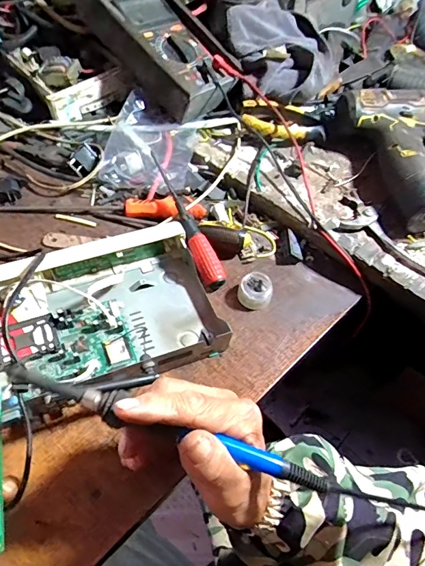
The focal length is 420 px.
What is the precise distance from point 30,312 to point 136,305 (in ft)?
0.326

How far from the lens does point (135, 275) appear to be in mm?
439

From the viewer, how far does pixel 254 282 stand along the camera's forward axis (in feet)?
1.426

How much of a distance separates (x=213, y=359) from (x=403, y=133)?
35.6 cm

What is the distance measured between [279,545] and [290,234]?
0.308m

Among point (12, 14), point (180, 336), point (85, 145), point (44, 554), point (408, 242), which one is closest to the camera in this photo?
point (44, 554)

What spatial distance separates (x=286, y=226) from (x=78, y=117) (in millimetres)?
327

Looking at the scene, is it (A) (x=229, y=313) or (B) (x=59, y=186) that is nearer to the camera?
(A) (x=229, y=313)

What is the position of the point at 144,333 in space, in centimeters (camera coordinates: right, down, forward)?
(-6.6, 5.0, 40.1)

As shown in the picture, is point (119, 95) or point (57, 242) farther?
point (119, 95)

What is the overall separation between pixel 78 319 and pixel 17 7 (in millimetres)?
479

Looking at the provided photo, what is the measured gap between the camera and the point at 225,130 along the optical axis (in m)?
0.568

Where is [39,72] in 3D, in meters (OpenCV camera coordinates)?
(-0.231, -0.278, 0.571)

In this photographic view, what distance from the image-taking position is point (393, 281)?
43.2cm

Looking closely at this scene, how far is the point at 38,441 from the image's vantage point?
1.111 ft

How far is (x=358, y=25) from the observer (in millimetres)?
778

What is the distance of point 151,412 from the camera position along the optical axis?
236 mm

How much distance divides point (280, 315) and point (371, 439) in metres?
0.901

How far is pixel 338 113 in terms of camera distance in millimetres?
536

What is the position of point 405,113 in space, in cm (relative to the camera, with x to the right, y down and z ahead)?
(24.2, -21.2, 53.7)

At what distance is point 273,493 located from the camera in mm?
290

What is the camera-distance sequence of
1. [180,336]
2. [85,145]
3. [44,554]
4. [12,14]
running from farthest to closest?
[12,14]
[85,145]
[180,336]
[44,554]

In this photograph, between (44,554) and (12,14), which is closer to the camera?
(44,554)
